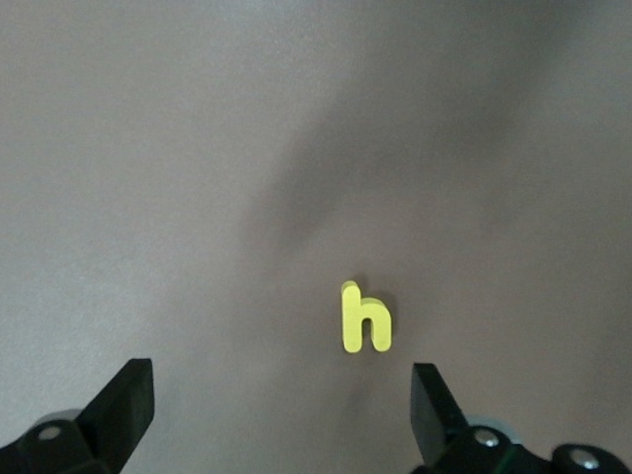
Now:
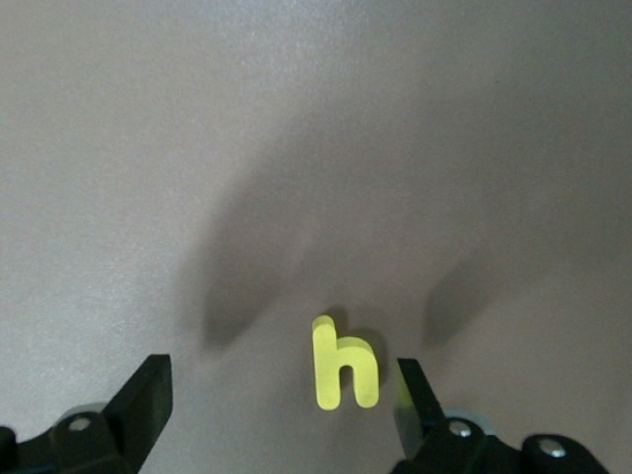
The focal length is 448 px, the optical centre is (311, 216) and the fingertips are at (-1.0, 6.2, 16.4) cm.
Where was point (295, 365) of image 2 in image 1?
[324, 318]
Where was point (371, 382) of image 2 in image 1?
[385, 331]
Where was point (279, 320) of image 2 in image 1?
[304, 284]
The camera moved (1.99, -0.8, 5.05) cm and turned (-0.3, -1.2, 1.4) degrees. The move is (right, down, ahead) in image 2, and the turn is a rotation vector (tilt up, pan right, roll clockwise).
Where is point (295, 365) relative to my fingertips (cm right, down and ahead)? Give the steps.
In image 1: (324, 318)
Lens distortion: small
With the camera's turn undone = (324, 318) rotated by (0.3, 1.2, -1.4) degrees = (336, 315)
Parallax in y = 315 - 365 = -50 px
Pixels from centre = 315 - 216 = 99 px
Depth = (focal length * move down - pixels from centre * move ahead) / parallax = (448 * (-0.8) - 99 * 5.05) / (-50) = (-358.4 - 499.95) / (-50) = -858.35 / (-50) = 17.2 cm
Right of the camera = (x - centre x) * depth / focal length = (295 - 311) * 17.2 / 448 = -0.6 cm
Down from the camera = (y - centre y) * depth / focal length = (365 - 216) * 17.2 / 448 = 5.7 cm
Offset = (right, down, depth) - fingertips = (-0.6, 5.7, 17.2) - (-1.0, 6.2, 16.4) = (0.4, -0.5, 0.8) cm
Between the fingers? maybe
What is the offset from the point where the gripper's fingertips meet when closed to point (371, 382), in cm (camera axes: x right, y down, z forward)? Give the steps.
In image 1: (385, 331)
Lens distortion: small
With the camera's turn undone = (385, 331) rotated by (0.3, 1.2, -1.4) degrees = (397, 327)
Parallax in y = 327 - 382 = -55 px
Pixels from centre = 327 - 216 = 111 px
Depth = (focal length * move down - pixels from centre * move ahead) / parallax = (448 * (-0.8) - 111 * 5.05) / (-55) = (-358.4 - 560.55) / (-55) = -918.95 / (-55) = 16.7 cm
Right of the camera = (x - centre x) * depth / focal length = (371 - 311) * 16.7 / 448 = 2.2 cm
Down from the camera = (y - centre y) * depth / focal length = (382 - 216) * 16.7 / 448 = 6.2 cm
Offset = (right, down, depth) - fingertips = (2.2, 6.2, 16.7) - (-1.0, 6.2, 16.4) = (3.2, 0.0, 0.3) cm
Between the fingers? maybe
